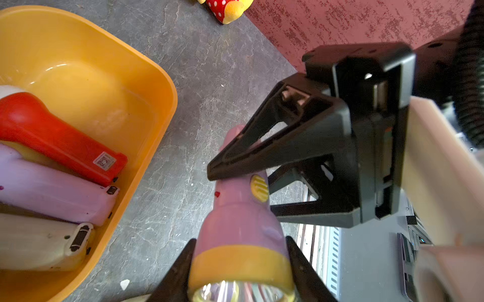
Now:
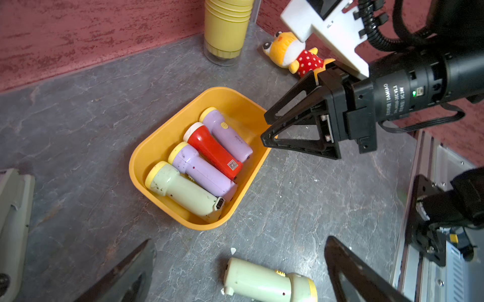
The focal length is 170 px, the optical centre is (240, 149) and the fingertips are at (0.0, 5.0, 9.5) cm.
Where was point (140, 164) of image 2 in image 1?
out of view
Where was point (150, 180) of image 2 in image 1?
out of view
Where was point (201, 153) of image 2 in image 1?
[28, 148]
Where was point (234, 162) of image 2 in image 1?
[108, 155]
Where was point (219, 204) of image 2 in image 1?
[78, 240]
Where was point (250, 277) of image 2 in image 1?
out of view
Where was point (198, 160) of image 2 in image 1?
[18, 167]
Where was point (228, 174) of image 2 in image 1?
[98, 177]
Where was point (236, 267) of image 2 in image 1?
out of view
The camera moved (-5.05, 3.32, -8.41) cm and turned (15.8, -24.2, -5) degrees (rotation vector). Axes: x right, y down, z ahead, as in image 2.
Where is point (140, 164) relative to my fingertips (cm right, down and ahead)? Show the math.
In image 1: out of view, so can't triangulate
Estimated depth ≈ 24.8 cm
Right of the camera ≈ -14.6 cm
Down from the camera ≈ 2.0 cm
From the fingertips = (right, down, depth) - fingertips = (-14.6, 2.0, 24.8) - (0.0, 5.0, 9.5) = (-14.6, -3.0, 15.3) cm
If I closed now, would that point be between the fingertips? no
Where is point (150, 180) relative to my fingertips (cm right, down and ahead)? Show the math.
In image 1: out of view, so can't triangulate
Estimated depth ≈ 24.8 cm
Right of the camera ≈ -13.1 cm
Down from the camera ≈ 4.3 cm
From the fingertips = (right, down, depth) - fingertips = (-13.1, 4.3, 24.8) - (0.0, 5.0, 9.5) = (-13.1, -0.7, 15.3) cm
If I closed now, would that point be between the fingertips? no
